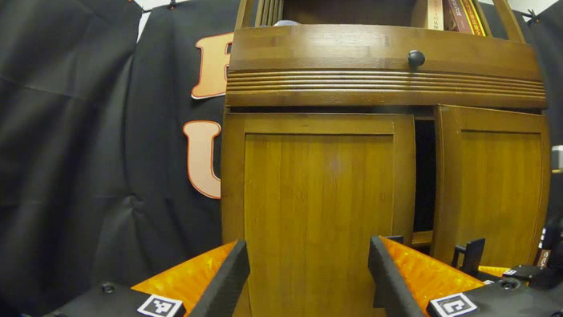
Q: How far is the small dark knob near (417, 58) from where the picture was taken, in inches?
A: The camera sees the small dark knob near (417, 58) at a depth of 12.3 inches.
Q: How far into the scene is the shoe cabinet near (383, 154), counting from the camera, in inches?
A: From the viewpoint of this photo, the shoe cabinet near (383, 154) is 13.6 inches away.
Q: Depth estimate for the point at (258, 172), please. (Unit: inches)
A: The point at (258, 172) sits 14.8 inches from the camera.
Q: Please report the distance between the lens and the point at (434, 105). (Unit: inches)
A: The camera sees the point at (434, 105) at a depth of 12.8 inches.
